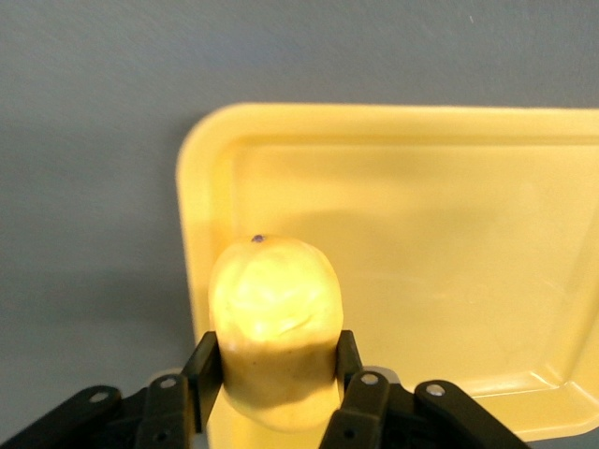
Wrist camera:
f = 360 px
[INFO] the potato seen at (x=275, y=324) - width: 4.9 cm
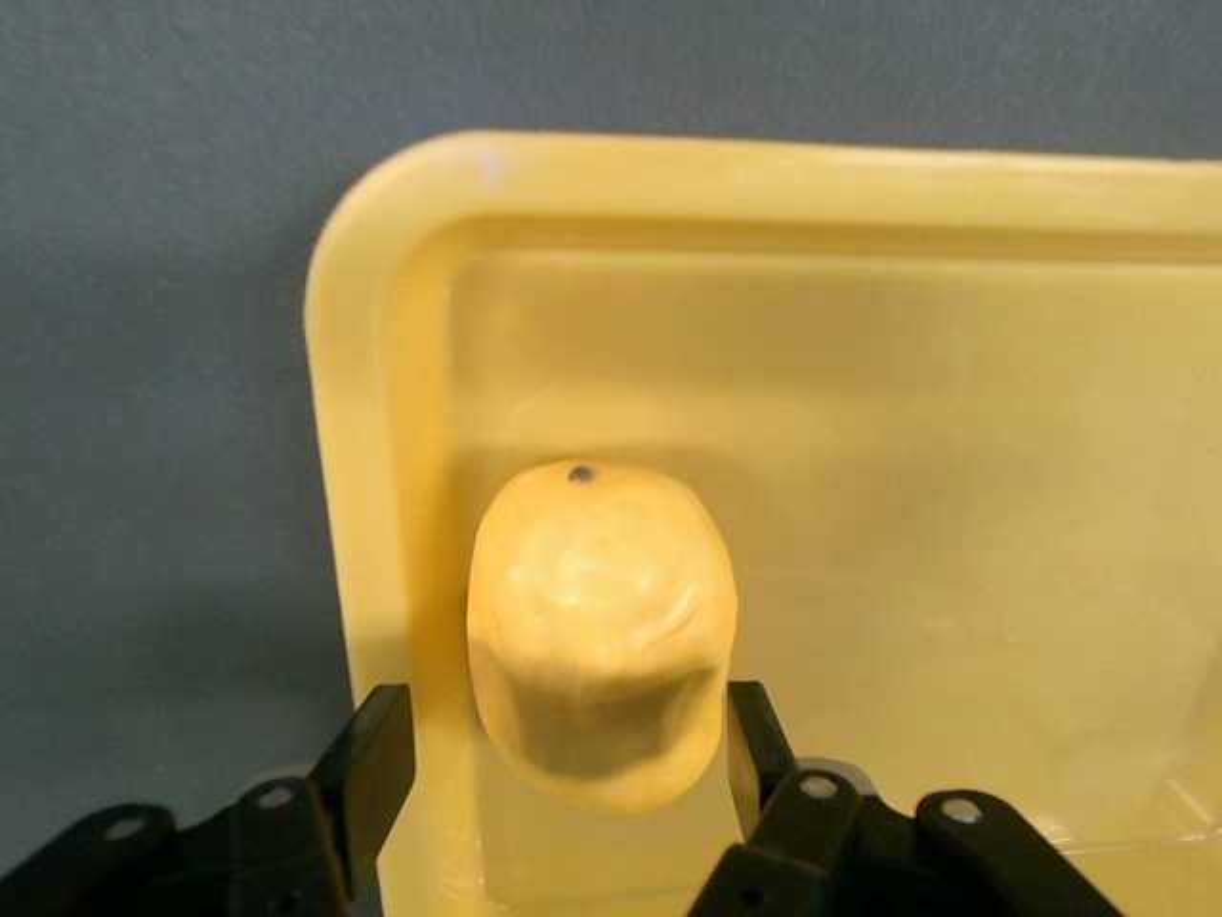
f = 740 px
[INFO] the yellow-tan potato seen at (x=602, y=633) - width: 5.8 cm
